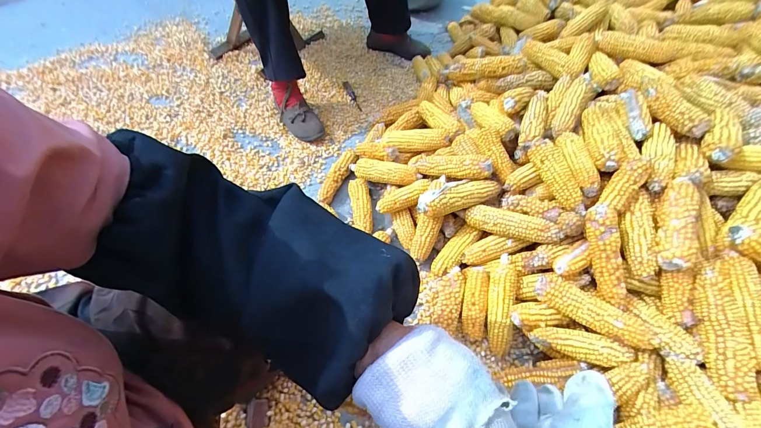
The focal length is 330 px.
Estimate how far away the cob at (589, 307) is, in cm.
54.2
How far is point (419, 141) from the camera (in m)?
0.780
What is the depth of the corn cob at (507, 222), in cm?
64.3
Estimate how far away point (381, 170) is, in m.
0.783
